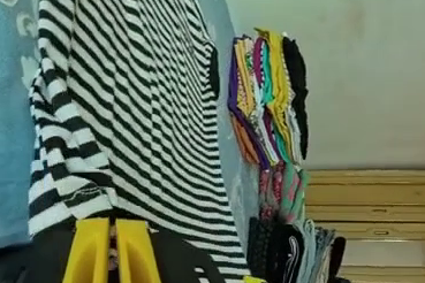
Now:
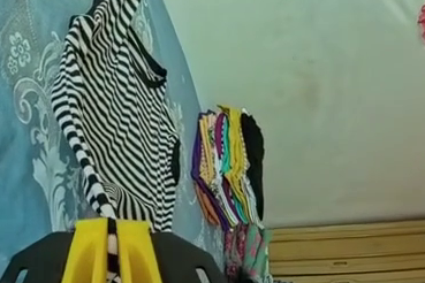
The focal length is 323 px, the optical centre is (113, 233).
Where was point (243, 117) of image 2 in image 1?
[285, 42]
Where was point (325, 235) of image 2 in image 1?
[364, 179]
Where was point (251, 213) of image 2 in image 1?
[294, 150]
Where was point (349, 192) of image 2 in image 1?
[392, 134]
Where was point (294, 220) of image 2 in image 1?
[334, 161]
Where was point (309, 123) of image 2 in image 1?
[353, 54]
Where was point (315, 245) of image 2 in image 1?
[353, 190]
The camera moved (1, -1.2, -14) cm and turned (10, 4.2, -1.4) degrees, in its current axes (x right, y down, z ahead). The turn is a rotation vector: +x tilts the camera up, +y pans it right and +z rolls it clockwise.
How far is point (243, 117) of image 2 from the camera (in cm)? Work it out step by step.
In image 1: (285, 42)
Lens distortion: too large to triangulate
Depth ≈ 118.1 cm
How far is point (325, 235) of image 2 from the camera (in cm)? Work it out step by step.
In image 1: (364, 179)
Lens distortion: too large to triangulate
Depth ≈ 203.7 cm
